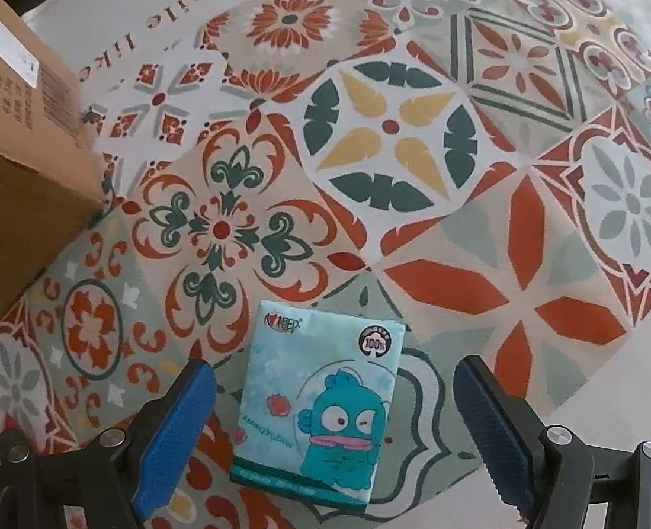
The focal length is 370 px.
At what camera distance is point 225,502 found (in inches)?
5.47

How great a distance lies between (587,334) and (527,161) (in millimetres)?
86

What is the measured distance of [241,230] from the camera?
0.528ft

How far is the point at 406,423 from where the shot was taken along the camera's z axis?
0.137 meters

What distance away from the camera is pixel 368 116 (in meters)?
0.164

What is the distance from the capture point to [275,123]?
170mm

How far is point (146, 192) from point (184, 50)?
100mm

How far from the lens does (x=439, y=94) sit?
162 mm

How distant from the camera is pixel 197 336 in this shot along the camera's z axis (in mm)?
155

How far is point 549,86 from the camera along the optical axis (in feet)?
0.511

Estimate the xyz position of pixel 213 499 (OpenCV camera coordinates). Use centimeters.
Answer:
(-5.3, 11.0, 14.0)

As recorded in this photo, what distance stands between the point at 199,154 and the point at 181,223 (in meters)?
0.037

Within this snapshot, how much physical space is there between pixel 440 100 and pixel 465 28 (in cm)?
6.2

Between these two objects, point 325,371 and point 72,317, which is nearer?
point 325,371

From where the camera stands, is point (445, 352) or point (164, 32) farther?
point (164, 32)

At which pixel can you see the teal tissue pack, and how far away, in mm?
(321,403), 116 mm

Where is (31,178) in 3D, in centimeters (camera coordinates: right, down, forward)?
(-12.7, -3.7, 11.7)

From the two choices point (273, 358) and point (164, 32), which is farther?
point (164, 32)
